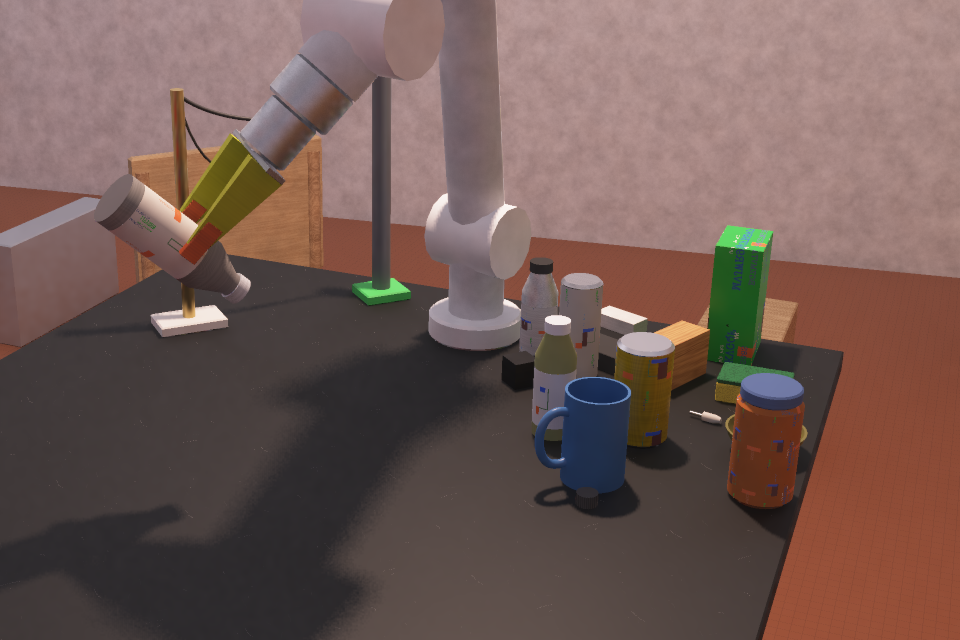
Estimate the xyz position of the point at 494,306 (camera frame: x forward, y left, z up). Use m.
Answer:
(1.814, -0.020, 0.018)

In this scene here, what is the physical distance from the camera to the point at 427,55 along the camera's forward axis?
52.97 inches

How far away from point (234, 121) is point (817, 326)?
90.40 inches

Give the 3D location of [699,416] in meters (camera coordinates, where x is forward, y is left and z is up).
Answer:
(1.627, -0.266, -0.117)

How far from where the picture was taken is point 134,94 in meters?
5.133

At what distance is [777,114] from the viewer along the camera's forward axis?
4.643 metres

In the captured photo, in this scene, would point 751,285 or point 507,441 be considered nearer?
point 507,441

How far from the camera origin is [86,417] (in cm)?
158.5

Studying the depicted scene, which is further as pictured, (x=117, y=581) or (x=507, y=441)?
(x=507, y=441)

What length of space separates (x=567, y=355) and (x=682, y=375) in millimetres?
245

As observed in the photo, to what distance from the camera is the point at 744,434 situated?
1407 millimetres

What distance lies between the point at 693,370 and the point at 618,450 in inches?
12.79

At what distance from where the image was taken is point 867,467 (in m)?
3.370

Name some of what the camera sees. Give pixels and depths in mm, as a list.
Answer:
- can [647, 385]: 1518 mm

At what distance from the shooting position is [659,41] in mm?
4640

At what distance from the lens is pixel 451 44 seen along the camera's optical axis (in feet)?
5.413

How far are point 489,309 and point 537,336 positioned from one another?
0.097 metres

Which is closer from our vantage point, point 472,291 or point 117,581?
point 117,581
